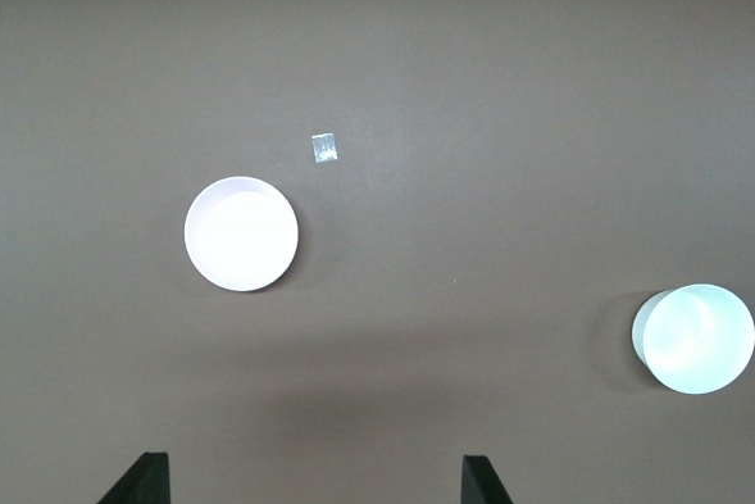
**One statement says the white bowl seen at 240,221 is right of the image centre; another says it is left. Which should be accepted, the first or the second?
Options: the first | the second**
the second

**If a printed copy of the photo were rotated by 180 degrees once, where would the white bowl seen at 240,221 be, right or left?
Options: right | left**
right

